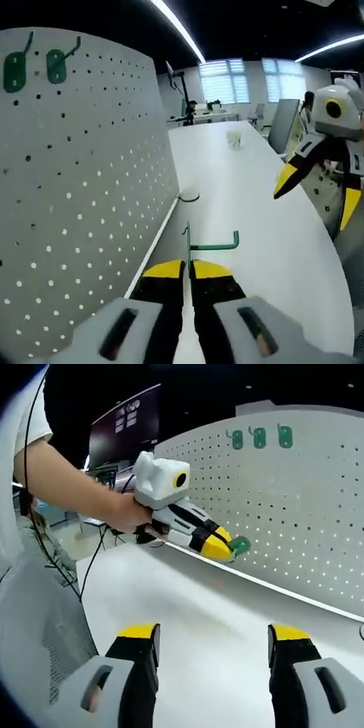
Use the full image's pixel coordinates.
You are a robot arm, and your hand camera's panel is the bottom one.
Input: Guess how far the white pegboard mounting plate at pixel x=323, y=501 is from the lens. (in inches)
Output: 6.9
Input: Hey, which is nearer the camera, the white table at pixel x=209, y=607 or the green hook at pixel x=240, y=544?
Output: green hook
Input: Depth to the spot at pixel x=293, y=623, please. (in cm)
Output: 20.7
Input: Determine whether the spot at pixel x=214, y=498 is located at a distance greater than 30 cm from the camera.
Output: Yes.
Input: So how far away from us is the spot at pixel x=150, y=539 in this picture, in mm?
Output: 670
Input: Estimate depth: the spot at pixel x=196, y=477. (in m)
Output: 0.388
